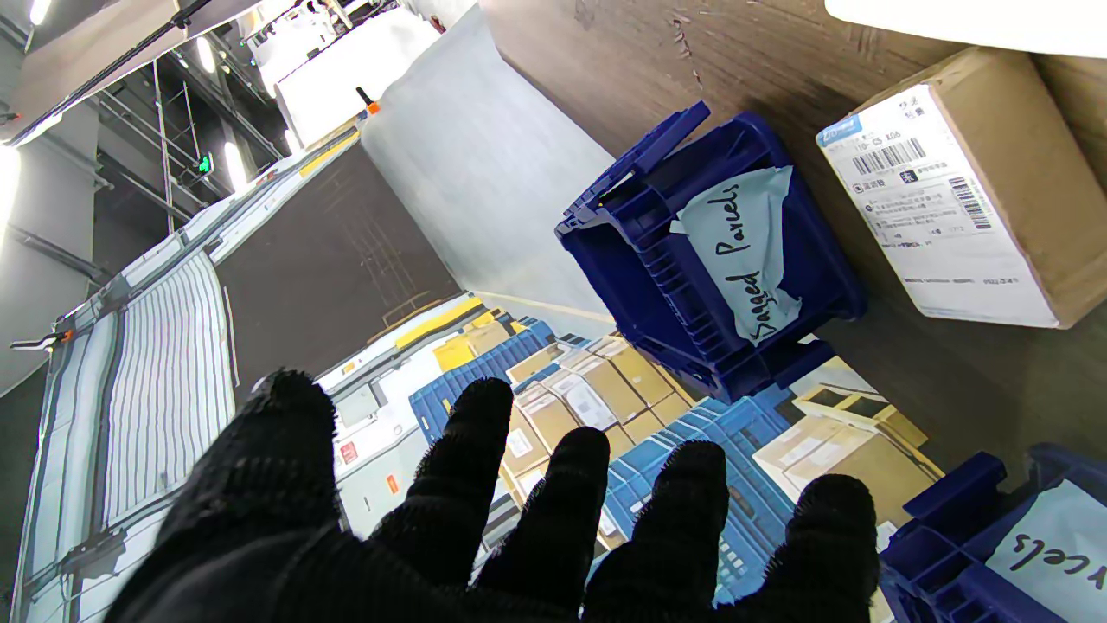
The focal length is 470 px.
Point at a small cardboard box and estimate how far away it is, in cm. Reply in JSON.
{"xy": [955, 157], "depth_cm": 20.7}
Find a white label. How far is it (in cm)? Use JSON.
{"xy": [893, 152], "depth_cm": 23.2}
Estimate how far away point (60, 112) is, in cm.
132.5
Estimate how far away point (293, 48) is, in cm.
467.4
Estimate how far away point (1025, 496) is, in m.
0.30
